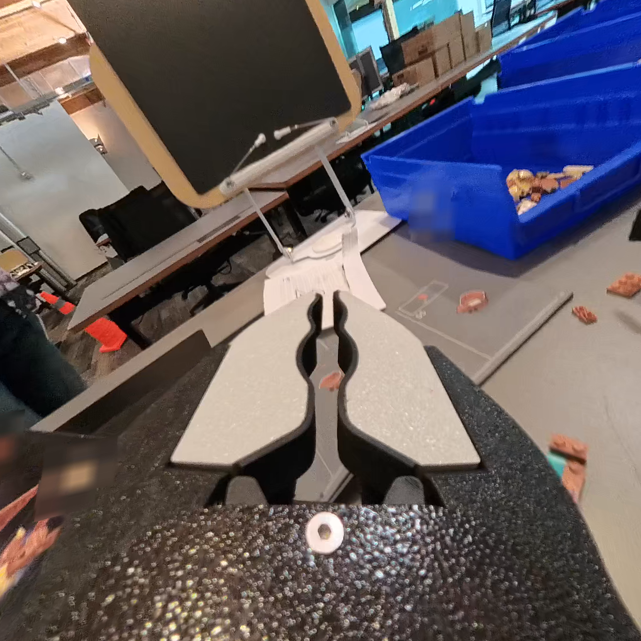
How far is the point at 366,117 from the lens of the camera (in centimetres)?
203.3

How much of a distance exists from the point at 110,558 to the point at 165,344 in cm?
53.2

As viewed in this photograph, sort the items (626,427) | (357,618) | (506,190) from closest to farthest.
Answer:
(357,618) → (626,427) → (506,190)

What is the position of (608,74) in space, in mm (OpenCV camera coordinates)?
(304, -260, 319)

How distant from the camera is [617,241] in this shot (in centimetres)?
27.7

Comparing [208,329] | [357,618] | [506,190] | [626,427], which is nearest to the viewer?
[357,618]

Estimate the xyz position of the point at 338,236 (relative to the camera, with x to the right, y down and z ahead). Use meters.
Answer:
(0.031, -0.145, 0.535)

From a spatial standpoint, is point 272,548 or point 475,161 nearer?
point 272,548

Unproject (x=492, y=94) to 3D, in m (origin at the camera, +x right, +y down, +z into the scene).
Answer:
(0.255, -0.337, 0.456)

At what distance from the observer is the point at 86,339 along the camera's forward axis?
3611 mm

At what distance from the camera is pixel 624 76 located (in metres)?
0.310

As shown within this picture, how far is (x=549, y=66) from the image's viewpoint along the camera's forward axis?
0.520 m

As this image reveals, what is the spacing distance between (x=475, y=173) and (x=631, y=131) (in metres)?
0.206

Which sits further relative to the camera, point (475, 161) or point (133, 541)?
point (475, 161)

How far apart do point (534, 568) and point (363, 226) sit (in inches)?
21.26

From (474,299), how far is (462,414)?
25.5cm

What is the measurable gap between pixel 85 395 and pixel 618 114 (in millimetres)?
798

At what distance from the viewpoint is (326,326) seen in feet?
1.155

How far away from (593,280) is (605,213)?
11.1 cm

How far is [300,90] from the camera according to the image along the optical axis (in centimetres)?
47.7

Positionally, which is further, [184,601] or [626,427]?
[626,427]

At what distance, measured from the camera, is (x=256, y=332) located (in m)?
0.101

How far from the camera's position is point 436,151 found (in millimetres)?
510
